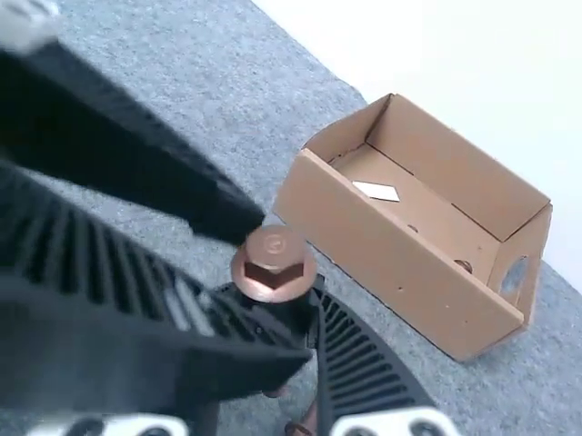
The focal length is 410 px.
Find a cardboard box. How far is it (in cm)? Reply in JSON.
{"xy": [435, 252], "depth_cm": 27.1}
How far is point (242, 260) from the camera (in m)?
0.098
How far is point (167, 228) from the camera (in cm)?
28.7
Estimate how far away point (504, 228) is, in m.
0.423
